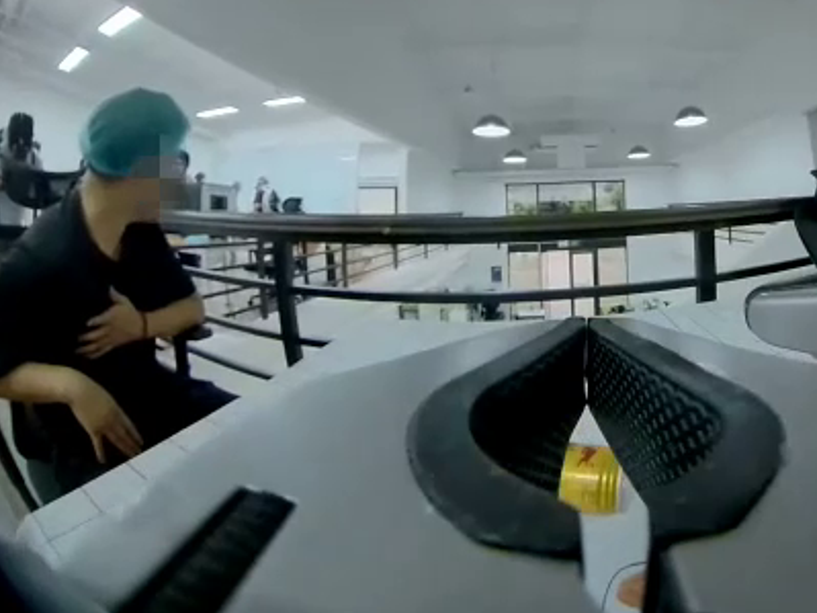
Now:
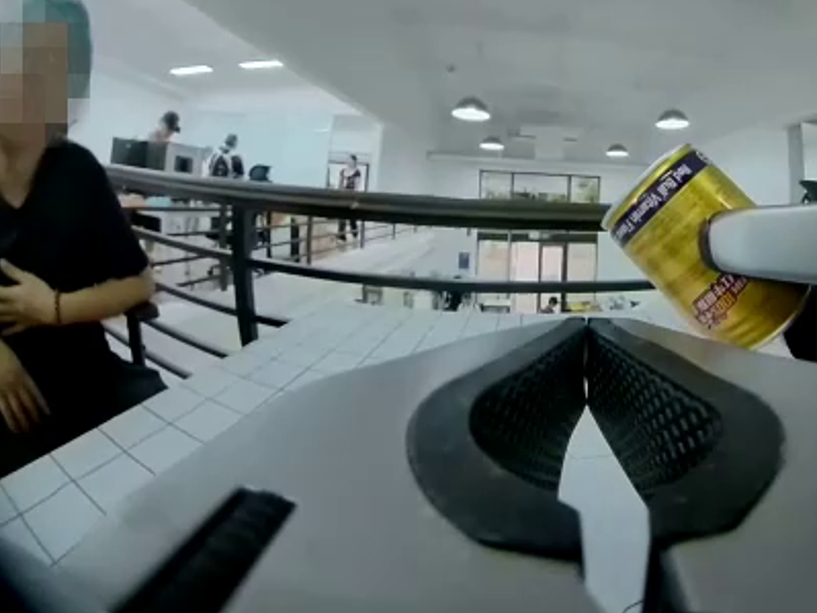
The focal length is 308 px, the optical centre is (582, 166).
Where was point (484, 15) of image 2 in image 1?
[494, 33]
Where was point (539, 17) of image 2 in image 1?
[547, 30]
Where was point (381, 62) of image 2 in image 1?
[400, 89]
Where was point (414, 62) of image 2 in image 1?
[431, 85]
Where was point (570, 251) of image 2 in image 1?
[600, 256]
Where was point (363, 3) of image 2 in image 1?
[376, 34]
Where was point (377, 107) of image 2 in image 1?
[400, 132]
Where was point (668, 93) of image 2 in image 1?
[683, 91]
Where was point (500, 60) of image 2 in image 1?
[514, 75]
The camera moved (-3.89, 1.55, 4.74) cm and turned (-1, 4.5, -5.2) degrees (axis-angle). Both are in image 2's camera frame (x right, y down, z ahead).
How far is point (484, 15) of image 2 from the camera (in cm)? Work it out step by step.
In image 1: (494, 33)
Lens distortion: too large to triangulate
Depth ≈ 384.1 cm
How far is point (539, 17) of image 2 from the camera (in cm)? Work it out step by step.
In image 1: (547, 30)
Lens distortion: too large to triangulate
Depth ≈ 396.0 cm
